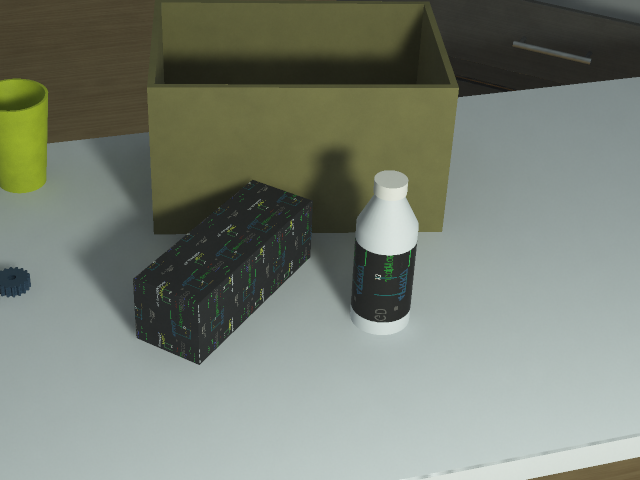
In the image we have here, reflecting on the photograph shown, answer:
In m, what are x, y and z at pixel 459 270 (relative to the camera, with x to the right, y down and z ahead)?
(0.140, 0.031, 1.237)

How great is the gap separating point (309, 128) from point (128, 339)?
27.2cm

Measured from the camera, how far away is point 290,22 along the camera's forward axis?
135.2 centimetres

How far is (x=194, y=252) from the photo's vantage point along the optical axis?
1.126 meters

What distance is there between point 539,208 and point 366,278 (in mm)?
301

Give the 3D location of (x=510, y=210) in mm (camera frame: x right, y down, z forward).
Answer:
(206, -32, 1330)

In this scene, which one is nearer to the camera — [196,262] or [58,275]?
[196,262]

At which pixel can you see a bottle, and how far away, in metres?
[384,258], 1.098 metres

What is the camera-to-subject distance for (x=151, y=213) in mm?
1299

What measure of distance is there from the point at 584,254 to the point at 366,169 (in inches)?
9.56

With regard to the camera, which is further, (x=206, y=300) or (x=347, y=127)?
(x=347, y=127)

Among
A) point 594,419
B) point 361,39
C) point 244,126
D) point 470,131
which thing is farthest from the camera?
point 470,131

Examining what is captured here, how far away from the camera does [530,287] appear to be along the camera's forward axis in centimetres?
121.8

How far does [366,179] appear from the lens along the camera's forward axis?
1247 mm

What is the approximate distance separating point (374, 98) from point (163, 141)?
0.690 ft

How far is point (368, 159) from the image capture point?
1.234 m

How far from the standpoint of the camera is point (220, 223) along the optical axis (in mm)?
1166

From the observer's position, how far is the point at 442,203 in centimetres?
127.1

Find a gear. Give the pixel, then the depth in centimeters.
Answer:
(14, 282), 117.4 centimeters
